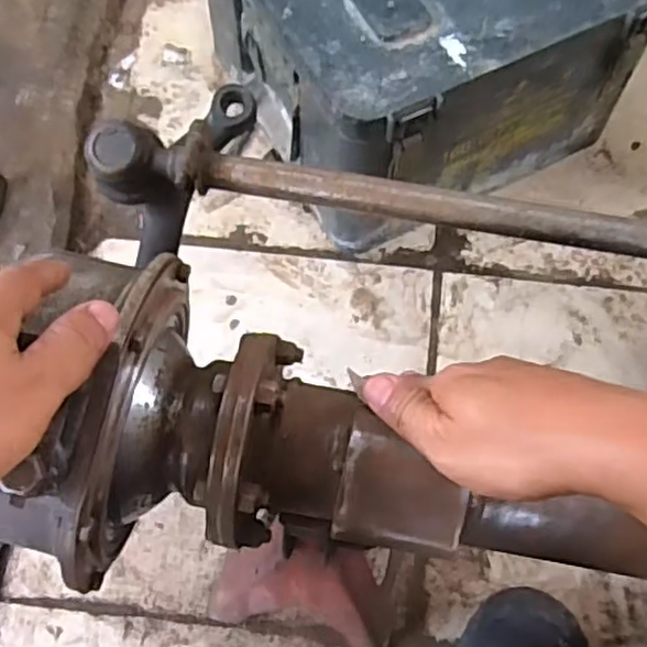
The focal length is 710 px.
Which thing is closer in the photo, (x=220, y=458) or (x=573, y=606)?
(x=220, y=458)

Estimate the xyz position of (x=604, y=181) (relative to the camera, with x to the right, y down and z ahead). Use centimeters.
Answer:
(33.3, -16.2, 86.2)

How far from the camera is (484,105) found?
2.270 feet

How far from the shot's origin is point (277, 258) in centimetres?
80.9

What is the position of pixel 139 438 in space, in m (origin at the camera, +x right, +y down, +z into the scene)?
(-0.097, 0.063, 0.372)

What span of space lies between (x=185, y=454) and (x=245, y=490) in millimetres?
43

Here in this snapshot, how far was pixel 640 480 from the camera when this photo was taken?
0.257 meters

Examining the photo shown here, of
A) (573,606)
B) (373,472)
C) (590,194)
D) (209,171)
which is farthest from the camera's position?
(590,194)

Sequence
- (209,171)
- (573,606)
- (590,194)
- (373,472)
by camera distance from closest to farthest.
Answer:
(373,472)
(209,171)
(573,606)
(590,194)

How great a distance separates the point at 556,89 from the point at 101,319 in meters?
0.588

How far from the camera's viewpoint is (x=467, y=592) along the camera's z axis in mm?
655

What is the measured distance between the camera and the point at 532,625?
0.592 m

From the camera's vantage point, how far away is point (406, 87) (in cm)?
63.3

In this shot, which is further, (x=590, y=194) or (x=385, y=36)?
(x=590, y=194)

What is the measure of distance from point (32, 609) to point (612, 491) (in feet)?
1.872

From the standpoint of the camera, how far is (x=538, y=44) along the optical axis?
652 mm

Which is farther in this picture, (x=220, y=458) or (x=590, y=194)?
(x=590, y=194)

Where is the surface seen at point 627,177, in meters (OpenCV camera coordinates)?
(0.361, -0.166, 0.862)

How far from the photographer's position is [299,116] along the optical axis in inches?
28.97

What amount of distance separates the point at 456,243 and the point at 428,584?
15.01 inches

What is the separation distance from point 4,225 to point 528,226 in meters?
0.587

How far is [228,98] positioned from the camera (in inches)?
19.82

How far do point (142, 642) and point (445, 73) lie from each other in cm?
57.4
